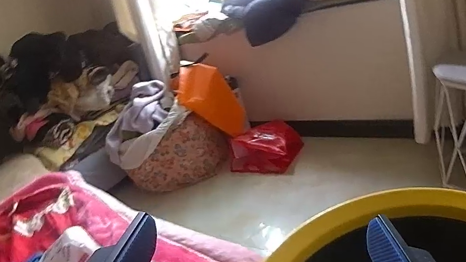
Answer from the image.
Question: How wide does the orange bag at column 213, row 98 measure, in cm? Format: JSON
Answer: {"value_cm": 24.0}

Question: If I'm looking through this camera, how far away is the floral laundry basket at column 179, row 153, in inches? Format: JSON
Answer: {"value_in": 57.4}

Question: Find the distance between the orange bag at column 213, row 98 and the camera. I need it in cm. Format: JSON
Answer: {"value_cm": 150.9}

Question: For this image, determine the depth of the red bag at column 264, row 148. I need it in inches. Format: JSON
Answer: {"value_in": 57.5}

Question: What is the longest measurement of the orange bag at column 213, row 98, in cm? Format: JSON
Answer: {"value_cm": 41.6}

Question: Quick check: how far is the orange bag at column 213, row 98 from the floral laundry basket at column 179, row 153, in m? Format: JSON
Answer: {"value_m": 0.319}

